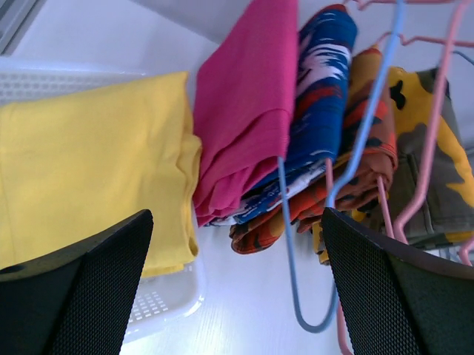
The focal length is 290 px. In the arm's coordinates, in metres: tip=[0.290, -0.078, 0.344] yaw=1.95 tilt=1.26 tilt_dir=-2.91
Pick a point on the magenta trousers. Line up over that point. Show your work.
Magenta trousers: at (244, 103)
Spot straight below the gripper: (156, 255)
Error right in the picture ≈ 0.058 m
Error up in the picture ≈ 0.148 m
Picture right, in the arm's axes = (cos(yaw), sin(yaw)) = (cos(1.95), sin(1.95)) = (-0.370, 0.929)
Picture up, in the arm's axes = (-sin(yaw), cos(yaw)) = (-0.929, -0.370)
Move = error right × picture right + error up × picture up = 0.058 × (-0.370, 0.929) + 0.148 × (-0.929, -0.370) = (-0.159, -0.001) m
New position = tip + move = (0.290, -0.078) + (-0.159, -0.001) = (0.131, -0.079) m
Distance to move = √((-0.159)² + (-0.001)²) = 0.159 m
Lined up to begin with (within 0.02 m)? 0.159 ≥ 0.02, so no
